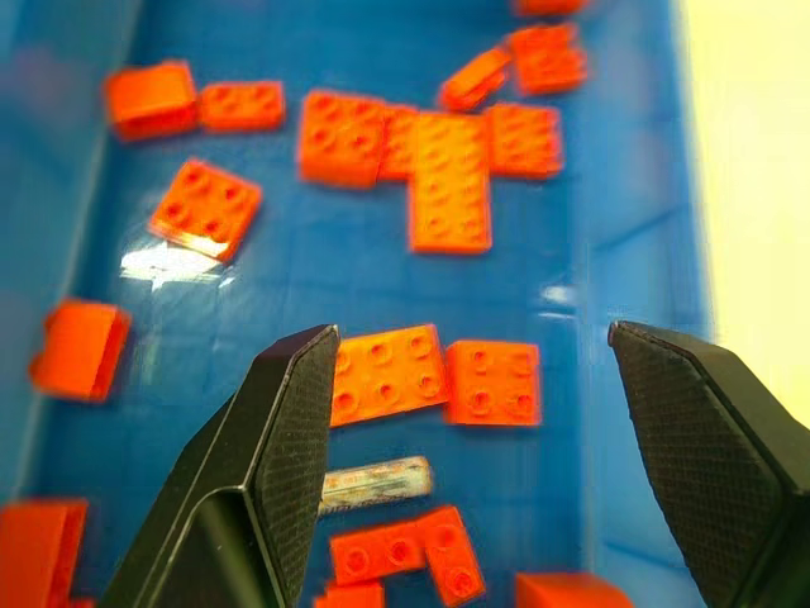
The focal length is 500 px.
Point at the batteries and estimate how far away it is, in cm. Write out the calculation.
Pixel: (377, 483)
Opposite edges: (369, 465), (377, 503)
Span in pixels = √((377 − 369)² + (503 − 465)²) = 39 px
Physical span ≈ 1.3 cm
Depth = focal length × physical span / span in pixels = 500 × 1.3 / 39 = 16.7 cm
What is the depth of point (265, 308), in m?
0.184
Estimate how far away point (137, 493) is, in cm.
15.8
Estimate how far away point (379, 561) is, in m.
0.160
